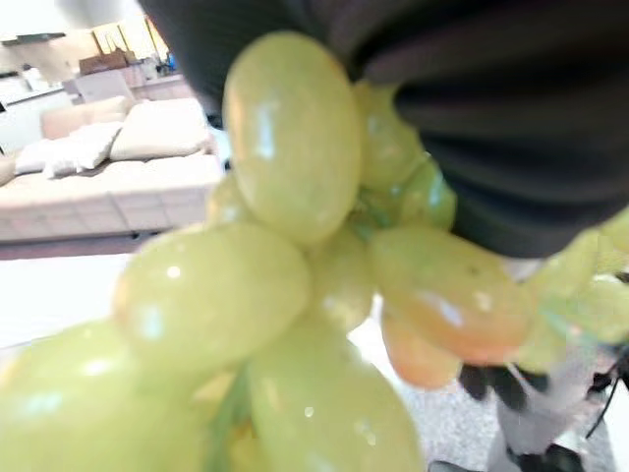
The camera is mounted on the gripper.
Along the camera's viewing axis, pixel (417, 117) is 6.3 cm out.
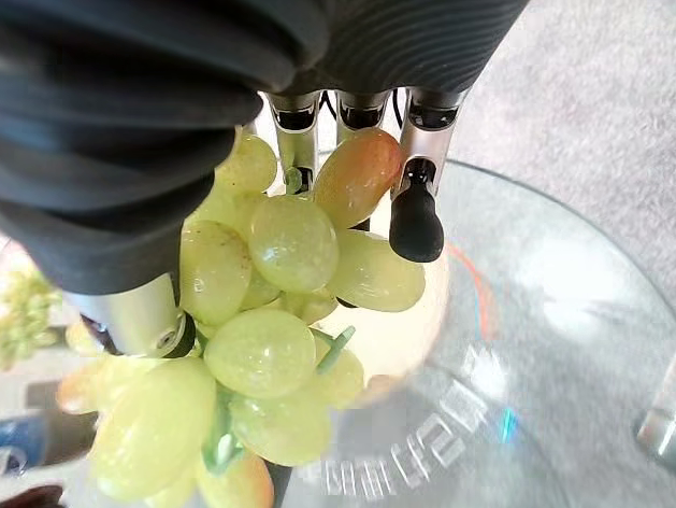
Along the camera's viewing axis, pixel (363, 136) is 13.0 cm out.
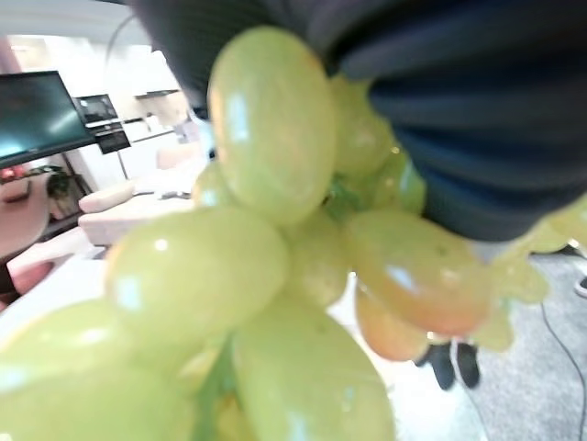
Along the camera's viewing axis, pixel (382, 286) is 6.4 cm out.
